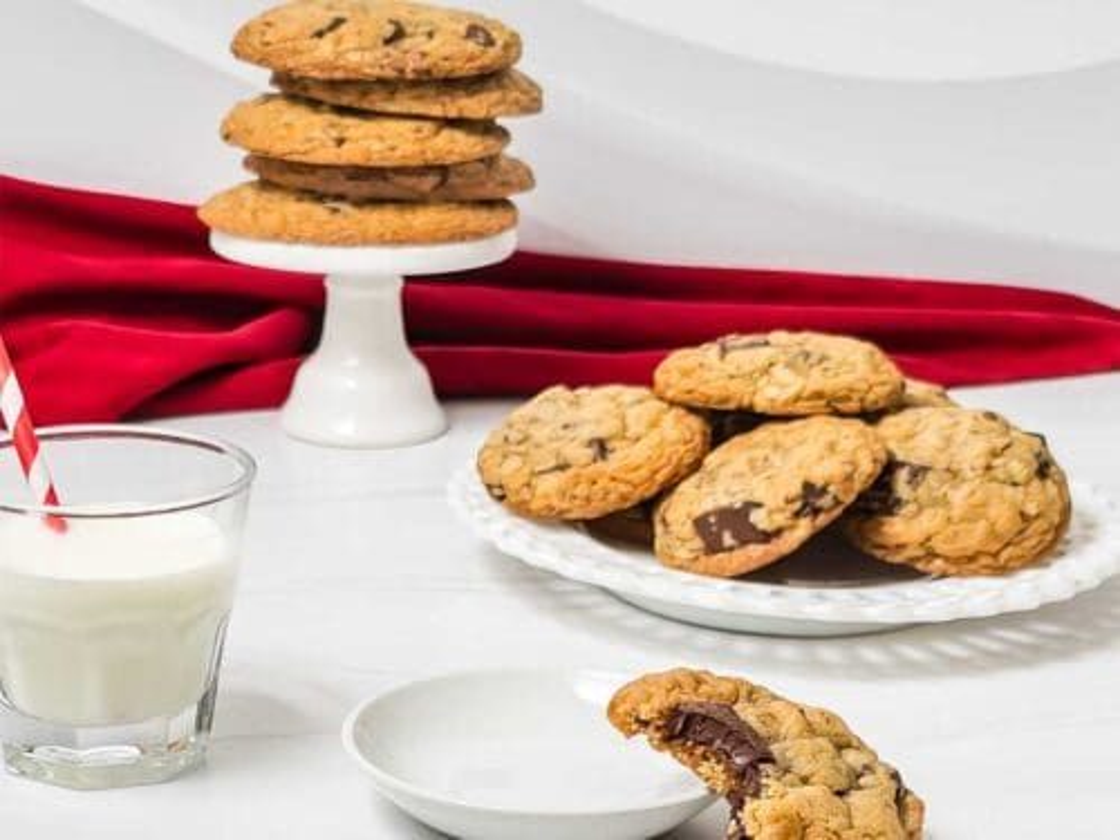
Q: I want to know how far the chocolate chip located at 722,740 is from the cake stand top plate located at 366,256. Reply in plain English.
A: The chocolate chip located at 722,740 and the cake stand top plate located at 366,256 sit about 0.349 meters from each other.
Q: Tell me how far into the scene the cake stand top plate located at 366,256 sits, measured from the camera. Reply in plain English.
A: The cake stand top plate located at 366,256 has a depth from the camera of 1.105 meters.
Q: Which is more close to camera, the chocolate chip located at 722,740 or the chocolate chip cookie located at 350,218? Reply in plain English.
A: When the chocolate chip located at 722,740 and the chocolate chip cookie located at 350,218 are compared by distance to the camera, the closer is the chocolate chip.
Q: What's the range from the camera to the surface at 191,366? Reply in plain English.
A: In camera coordinates, the surface at 191,366 has a depth of 1.167 meters.
